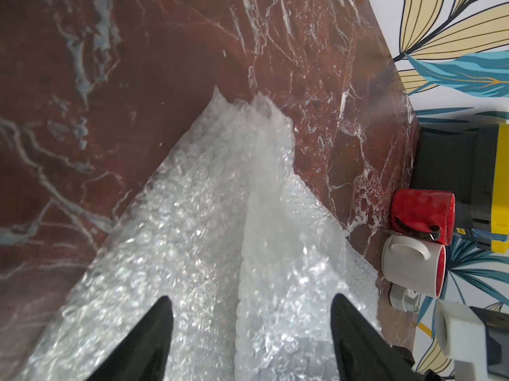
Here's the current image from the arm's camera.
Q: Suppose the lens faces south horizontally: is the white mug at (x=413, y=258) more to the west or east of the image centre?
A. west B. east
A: A
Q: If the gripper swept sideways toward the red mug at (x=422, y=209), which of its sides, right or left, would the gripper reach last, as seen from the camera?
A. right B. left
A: A
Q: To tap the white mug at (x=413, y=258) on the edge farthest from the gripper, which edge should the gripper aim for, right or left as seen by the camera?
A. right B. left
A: A
